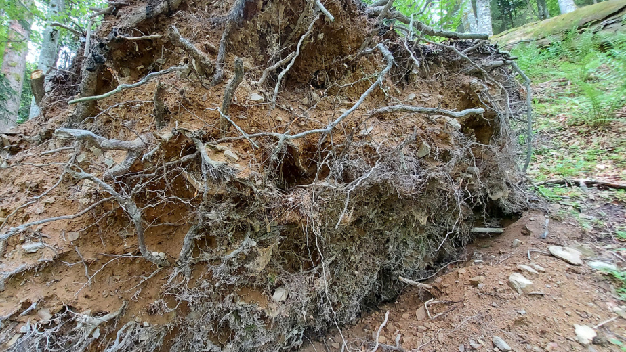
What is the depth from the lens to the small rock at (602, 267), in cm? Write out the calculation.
Edge pixels: (587, 263), (617, 270)
True size parallel to the image plane ≈ 19.3 cm
Size in pixels = sqrt((617 - 587)^2 + (270 - 263)^2) = 31 px
Focal length ≈ 250 px
Depth = focal length * true size / size in pixels = 250 * 19.3 / 31 = 155.6 cm
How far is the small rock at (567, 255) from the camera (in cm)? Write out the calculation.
Edge pixels: (548, 247), (582, 262)
True size parallel to the image plane ≈ 25.5 cm
Size in pixels = sqrt((582 - 548)^2 + (262 - 247)^2) = 37 px
Depth = focal length * true size / size in pixels = 250 * 25.5 / 37 = 172.3 cm
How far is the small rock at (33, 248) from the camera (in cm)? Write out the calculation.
Edge pixels: (22, 248), (45, 246)
True size parallel to the image plane ≈ 14.4 cm
Size in pixels = sqrt((45 - 22)^2 + (248 - 246)^2) = 23 px
Depth = focal length * true size / size in pixels = 250 * 14.4 / 23 = 156.5 cm
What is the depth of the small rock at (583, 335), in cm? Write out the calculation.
Edge pixels: (575, 334), (596, 334)
True size parallel to the image plane ≈ 10.9 cm
Size in pixels = 596 - 575 = 21 px
Depth = focal length * true size / size in pixels = 250 * 10.9 / 21 = 129.8 cm
